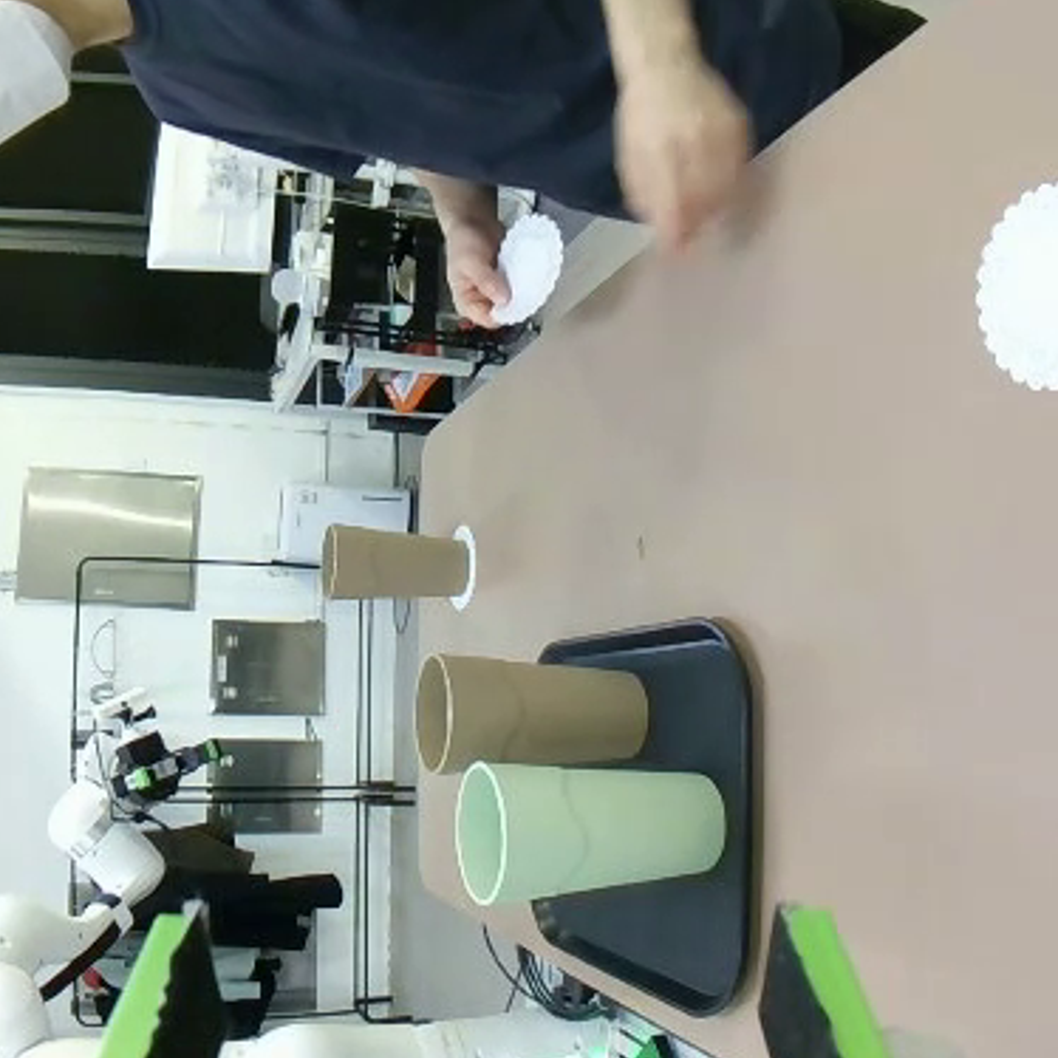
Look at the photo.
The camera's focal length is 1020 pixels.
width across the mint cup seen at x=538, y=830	7.3 cm
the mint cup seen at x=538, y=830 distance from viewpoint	58.1 cm
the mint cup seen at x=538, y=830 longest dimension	17.3 cm
